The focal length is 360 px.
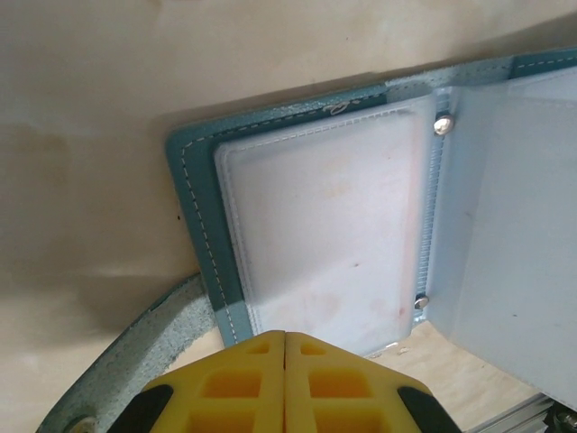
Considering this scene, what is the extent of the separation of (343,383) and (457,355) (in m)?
0.145

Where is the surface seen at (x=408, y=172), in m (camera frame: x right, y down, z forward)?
(0.037, -0.014, 0.103)

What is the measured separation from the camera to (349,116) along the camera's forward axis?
8.9 centimetres

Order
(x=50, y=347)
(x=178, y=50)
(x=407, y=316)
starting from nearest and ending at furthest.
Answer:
(x=178, y=50)
(x=50, y=347)
(x=407, y=316)

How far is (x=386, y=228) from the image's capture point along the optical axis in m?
0.108

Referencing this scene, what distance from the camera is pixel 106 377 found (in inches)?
3.41

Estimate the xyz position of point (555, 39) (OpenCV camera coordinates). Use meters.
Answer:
(0.086, -0.057, 0.110)

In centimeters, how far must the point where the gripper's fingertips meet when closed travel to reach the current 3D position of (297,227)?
3.2

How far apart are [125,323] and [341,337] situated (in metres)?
0.073

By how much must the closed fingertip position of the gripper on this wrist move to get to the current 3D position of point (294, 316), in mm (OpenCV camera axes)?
(3, -3, 21)

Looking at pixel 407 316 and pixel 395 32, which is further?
pixel 407 316

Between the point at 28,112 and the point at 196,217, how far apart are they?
40 mm

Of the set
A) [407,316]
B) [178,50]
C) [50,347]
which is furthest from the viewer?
[407,316]

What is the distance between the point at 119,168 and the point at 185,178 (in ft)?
0.048

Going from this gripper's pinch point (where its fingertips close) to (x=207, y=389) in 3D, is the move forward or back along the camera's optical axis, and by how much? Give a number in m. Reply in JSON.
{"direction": "back", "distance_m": 0.024}

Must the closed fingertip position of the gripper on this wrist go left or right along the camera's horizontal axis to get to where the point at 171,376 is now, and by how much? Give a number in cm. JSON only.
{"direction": "left", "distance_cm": 2.2}

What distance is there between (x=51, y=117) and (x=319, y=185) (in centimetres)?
6.2

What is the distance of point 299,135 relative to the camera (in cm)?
8.6

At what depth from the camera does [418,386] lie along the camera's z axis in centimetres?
6.6

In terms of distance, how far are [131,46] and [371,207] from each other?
7.2 cm

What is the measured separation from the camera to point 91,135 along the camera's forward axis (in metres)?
0.075

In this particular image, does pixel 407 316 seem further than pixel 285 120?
Yes

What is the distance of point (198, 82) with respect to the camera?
0.078 m

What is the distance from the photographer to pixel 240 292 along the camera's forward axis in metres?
0.103

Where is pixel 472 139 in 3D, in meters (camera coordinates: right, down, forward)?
(0.055, -0.023, 0.103)

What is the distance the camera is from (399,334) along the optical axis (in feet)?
0.460
